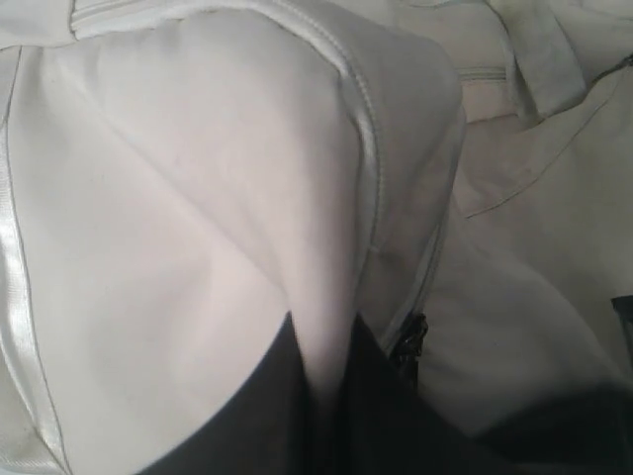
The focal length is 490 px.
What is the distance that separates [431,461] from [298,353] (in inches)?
1.42

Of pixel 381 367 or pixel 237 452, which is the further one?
pixel 381 367

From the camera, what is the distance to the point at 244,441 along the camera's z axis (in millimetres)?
67

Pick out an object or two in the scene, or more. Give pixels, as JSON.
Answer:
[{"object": "dark zipper slider", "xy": [407, 341]}]

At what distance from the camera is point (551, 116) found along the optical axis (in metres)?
0.38

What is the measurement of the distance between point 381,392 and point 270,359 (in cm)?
2.3

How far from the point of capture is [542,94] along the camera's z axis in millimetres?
383

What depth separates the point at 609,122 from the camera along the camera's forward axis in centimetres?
34.7

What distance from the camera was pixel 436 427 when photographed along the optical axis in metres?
0.07

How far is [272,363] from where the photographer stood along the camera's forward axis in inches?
3.58

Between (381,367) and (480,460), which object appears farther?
(381,367)

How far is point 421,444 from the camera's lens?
0.215 feet

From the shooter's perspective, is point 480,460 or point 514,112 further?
point 514,112

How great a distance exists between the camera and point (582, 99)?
14.80 inches

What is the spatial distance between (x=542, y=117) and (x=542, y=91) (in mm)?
22

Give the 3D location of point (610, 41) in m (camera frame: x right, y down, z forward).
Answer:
(0.236, -0.139, 0.392)

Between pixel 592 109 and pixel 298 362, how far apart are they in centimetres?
35.8

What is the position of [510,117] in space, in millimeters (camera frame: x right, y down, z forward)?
(154, -77, 384)
